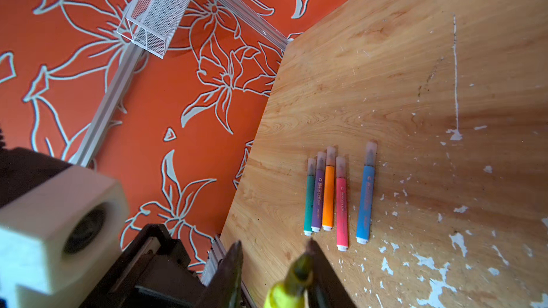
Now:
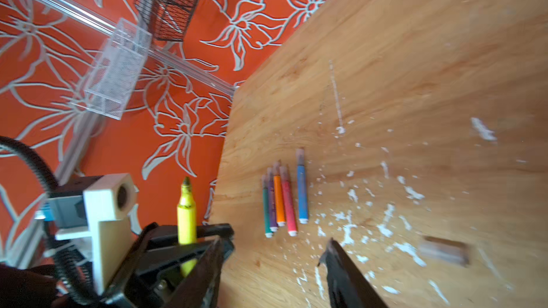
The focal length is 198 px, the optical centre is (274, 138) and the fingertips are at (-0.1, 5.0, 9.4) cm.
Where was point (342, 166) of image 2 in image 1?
[446, 192]
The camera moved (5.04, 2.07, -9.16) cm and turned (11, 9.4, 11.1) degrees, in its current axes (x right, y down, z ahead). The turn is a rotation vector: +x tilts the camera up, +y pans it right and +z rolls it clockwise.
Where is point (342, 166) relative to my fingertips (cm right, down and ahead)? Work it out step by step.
Same point in image 1: (446, 192)
Lens distortion: small
Corrected for the turn = (446, 192) rotated by (-11, -9.4, -11.1) degrees = (413, 196)
Shift in x = 413 − 342 = 71 px
Pixels from centre = 413 − 274 = 139 px
Depth = (focal length × move right − pixels from centre × move ahead) ÷ shift = (198 × 5.04 − 139 × (-9.16)) ÷ 71 = (997.92 − (-1273.24)) ÷ 71 = 2271.16 ÷ 71 = 32.0 cm
Right of the camera ≈ 11.0 cm
Down from the camera ≈ 4.3 cm
Offset = (right, down, depth) − fingertips = (11.0, 4.3, 32.0) − (-0.1, 5.0, 9.4) = (11.1, -0.7, 22.6) cm
Between the fingers? no
